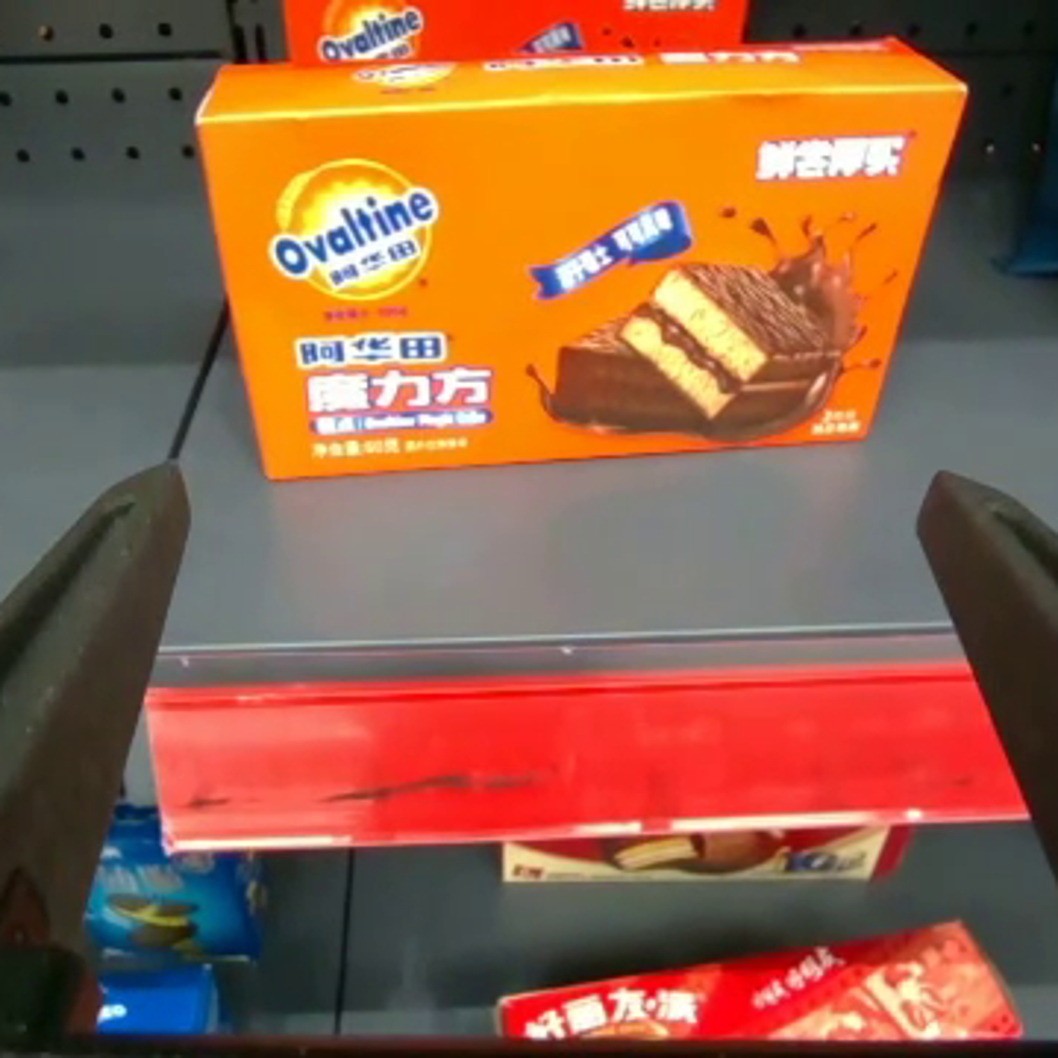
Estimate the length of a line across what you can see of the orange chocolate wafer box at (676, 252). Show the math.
True size ≈ 17.5 cm
Edge pixels: (225, 275), (924, 240)
Size in the image = sqrt((924 - 225)^2 + (275 - 240)^2) = 700 px
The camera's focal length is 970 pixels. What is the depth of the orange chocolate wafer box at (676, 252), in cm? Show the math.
Distance = focal length * true size / size in the image = 970 * 17.5 / 700 = 24.2 cm
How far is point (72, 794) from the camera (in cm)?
8.7
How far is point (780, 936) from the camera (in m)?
0.593
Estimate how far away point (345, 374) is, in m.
0.256
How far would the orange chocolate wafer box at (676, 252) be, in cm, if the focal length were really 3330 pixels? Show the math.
Distance = focal length * true size / size in the image = 3330 * 17.5 / 700 = 83.2 cm
